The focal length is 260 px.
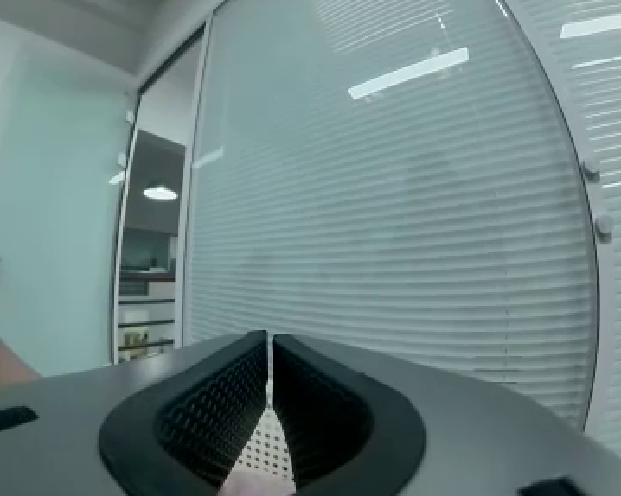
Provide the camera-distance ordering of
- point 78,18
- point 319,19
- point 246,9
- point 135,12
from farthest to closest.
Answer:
point 135,12
point 78,18
point 246,9
point 319,19

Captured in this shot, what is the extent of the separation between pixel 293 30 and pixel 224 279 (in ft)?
2.847

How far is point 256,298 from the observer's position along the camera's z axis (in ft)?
2.371

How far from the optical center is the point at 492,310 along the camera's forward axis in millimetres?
433

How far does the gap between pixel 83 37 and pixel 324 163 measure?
230.4 cm

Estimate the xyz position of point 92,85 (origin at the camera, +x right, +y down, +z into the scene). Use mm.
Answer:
(-1479, -1074, 1180)

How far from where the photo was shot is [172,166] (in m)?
2.303

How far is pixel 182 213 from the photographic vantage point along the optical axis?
912 millimetres

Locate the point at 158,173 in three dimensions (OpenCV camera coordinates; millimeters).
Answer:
(-1475, -693, 2189)

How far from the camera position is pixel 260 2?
0.792 meters

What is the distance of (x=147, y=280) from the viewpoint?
1.960 meters

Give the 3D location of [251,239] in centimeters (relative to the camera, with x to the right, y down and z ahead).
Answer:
(-16.9, -2.3, 74.2)

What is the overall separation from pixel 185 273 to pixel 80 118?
1397mm

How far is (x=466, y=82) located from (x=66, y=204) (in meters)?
1.943

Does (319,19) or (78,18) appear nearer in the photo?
(319,19)

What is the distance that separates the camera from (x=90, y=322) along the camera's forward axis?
1.307 m

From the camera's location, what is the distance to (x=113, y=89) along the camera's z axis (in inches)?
51.66

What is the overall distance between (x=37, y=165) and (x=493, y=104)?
204.2 centimetres

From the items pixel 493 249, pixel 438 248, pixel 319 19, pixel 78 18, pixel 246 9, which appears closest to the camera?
pixel 493 249

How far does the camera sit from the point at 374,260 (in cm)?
55.5

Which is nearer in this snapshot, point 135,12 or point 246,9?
point 246,9

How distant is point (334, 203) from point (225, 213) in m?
0.386
